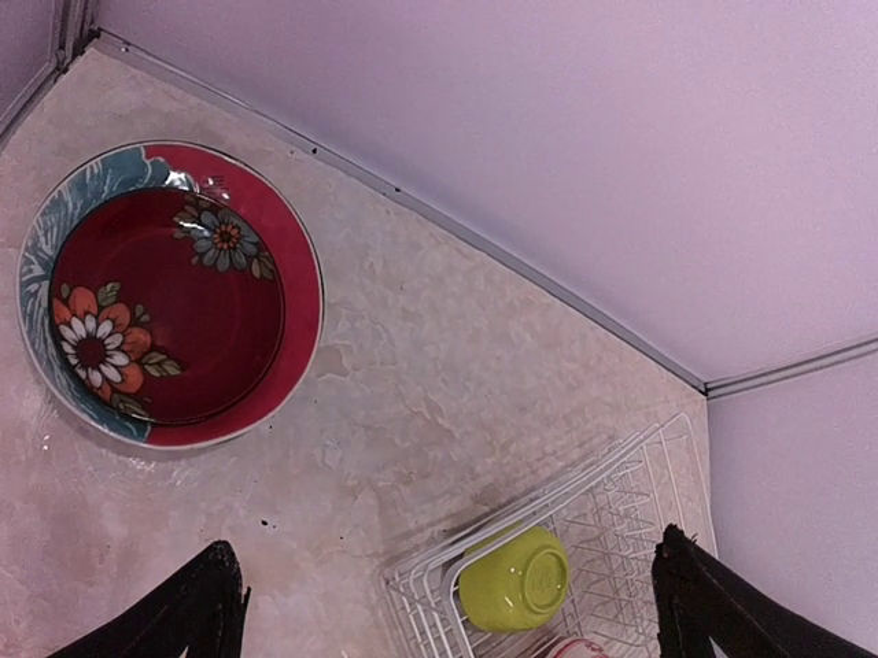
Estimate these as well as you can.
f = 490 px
If air were blown at the red plate at (169, 294) from the outside inward toward the photo's middle, which way would the red plate at (169, 294) be pushed, left or right?
Answer:
Right.
If you stood in front of the camera facing into its lens, which hand would be on the side of the red plate at (169, 294): left or right?
Answer:
Right.
